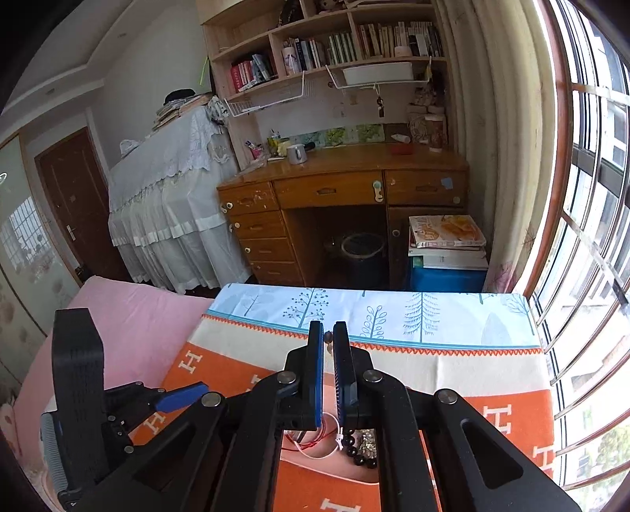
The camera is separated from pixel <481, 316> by 35.9 cm.
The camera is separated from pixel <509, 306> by 35.4 cm.
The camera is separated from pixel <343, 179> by 93.9 cm.
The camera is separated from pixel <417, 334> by 36.8 cm.
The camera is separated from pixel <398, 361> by 33.9 cm.
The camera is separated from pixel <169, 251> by 139.1 cm.
